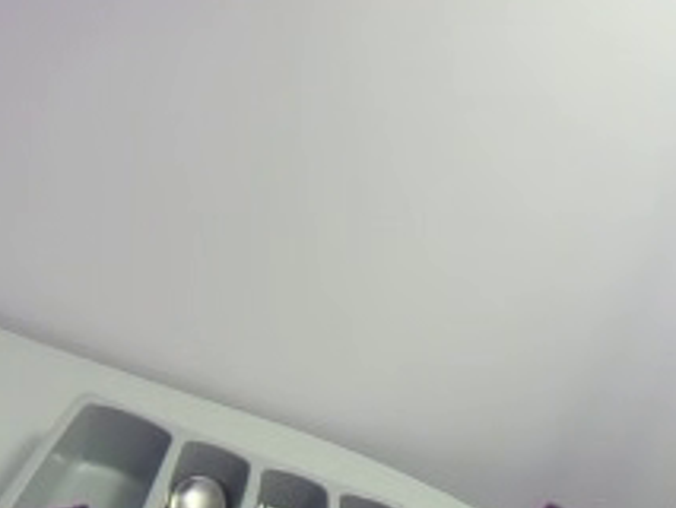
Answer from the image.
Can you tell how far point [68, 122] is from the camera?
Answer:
Around 719 millimeters
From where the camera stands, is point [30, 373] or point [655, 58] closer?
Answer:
Point [30, 373]
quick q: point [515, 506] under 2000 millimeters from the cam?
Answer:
Yes
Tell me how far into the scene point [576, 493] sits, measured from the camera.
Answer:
Around 882 millimeters
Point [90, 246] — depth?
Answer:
Around 747 millimeters
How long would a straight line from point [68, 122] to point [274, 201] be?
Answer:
Around 237 millimeters
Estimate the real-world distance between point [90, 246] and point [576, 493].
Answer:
Around 680 millimeters
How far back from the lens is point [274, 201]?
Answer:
Around 762 millimeters
